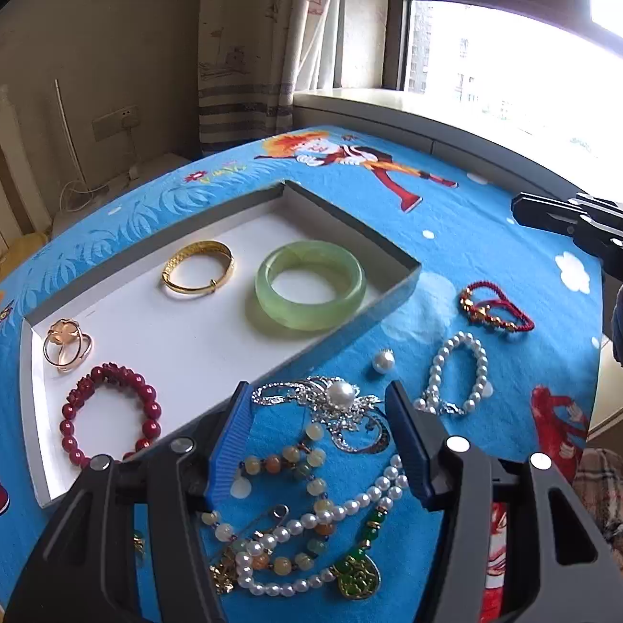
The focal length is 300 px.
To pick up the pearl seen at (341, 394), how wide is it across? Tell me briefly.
I'd estimate 12 mm.

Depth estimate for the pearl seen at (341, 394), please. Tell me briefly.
About 114 mm from the camera.

